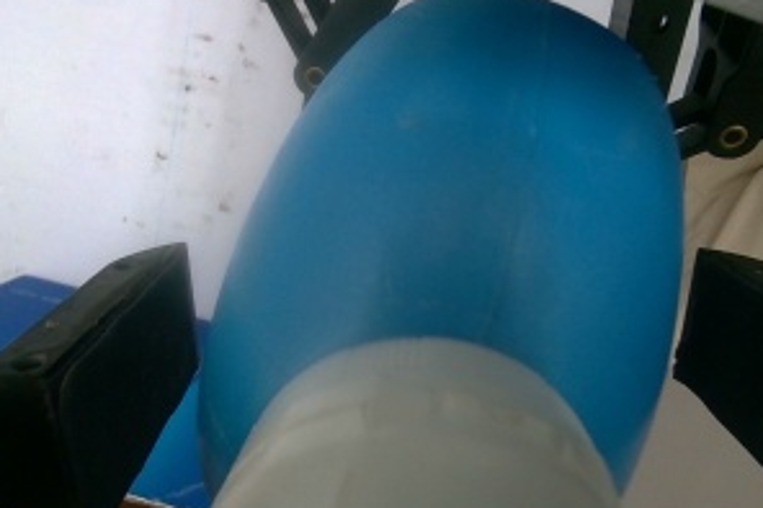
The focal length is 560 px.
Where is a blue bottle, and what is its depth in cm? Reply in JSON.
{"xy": [467, 212], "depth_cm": 7.0}
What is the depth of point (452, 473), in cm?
4.7
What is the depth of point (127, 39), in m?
0.34
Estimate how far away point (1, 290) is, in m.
0.35
